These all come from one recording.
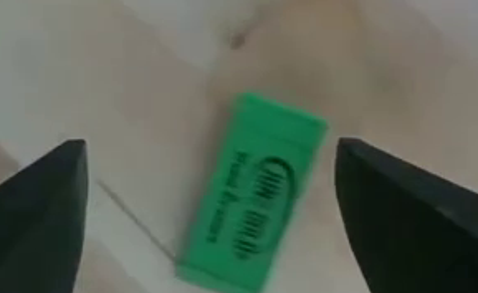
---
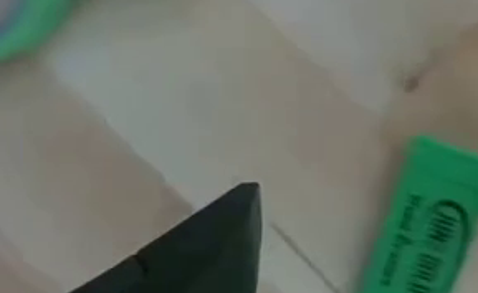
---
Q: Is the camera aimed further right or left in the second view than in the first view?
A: left
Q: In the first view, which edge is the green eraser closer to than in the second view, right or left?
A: left
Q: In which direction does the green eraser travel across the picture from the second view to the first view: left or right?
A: left
